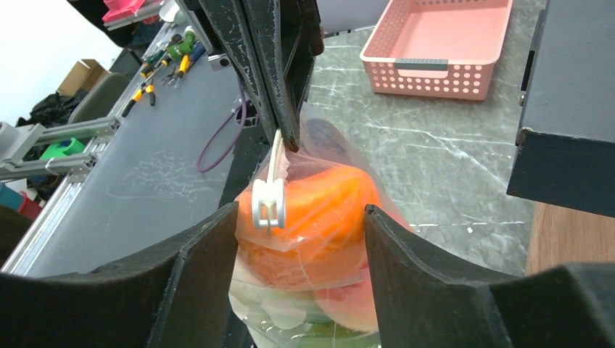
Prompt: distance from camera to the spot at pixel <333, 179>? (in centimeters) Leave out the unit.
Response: 14.6

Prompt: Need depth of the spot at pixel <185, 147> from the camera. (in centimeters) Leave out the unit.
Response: 66.1

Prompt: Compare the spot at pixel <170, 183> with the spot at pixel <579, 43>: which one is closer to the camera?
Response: spot at pixel <579, 43>

